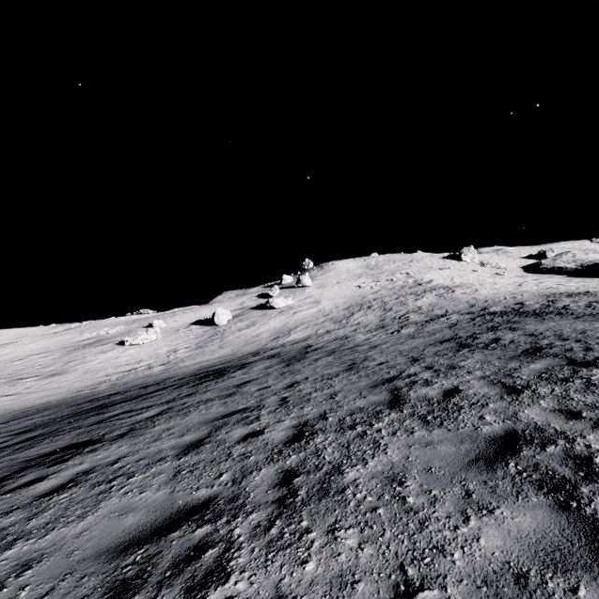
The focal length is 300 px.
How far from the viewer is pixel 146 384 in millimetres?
17425

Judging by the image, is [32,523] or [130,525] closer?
[130,525]

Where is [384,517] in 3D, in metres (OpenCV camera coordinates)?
(0.83, 2.14, 2.95)

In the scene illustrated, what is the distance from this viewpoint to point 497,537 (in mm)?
2477

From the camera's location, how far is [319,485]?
3.71 meters

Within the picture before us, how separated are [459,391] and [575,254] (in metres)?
68.7

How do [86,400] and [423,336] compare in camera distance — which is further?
[86,400]

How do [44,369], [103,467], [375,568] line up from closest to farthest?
[375,568] → [103,467] → [44,369]

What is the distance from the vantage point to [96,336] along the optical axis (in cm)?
4118

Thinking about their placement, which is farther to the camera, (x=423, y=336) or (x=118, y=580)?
(x=423, y=336)

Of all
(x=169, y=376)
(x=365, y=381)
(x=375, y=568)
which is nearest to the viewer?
(x=375, y=568)

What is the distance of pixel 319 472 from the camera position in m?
4.01

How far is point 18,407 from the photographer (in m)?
18.1

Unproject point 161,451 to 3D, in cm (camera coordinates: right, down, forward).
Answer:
(-271, 299, 589)

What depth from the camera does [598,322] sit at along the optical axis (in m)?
10.3

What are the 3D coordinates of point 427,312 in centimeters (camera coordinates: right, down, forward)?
(995, 106, 2342)

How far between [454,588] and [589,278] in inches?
2048

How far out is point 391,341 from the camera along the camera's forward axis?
14.6 m

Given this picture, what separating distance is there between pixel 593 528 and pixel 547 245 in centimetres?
9942

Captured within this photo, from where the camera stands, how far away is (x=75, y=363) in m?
30.0

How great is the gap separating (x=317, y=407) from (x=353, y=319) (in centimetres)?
2140

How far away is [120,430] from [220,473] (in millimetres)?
5186

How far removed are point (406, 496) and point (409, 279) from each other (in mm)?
47024
